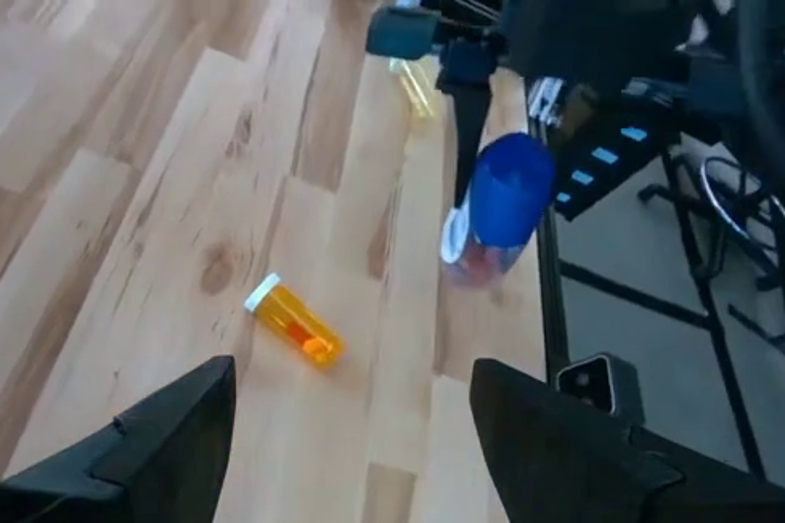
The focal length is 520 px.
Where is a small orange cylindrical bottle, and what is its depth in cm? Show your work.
Position in the image: (275, 305)
Edge pixels: (257, 287), (333, 363)
Size in pixels = √((333 - 257)² + (363 - 287)²) = 107 px
Actual size ≈ 6.7 cm
Depth = focal length × actual size / size in pixels = 520 × 6.7 / 107 = 32.6 cm
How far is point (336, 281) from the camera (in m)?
0.362
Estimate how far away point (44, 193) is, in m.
0.316
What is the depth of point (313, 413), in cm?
31.3
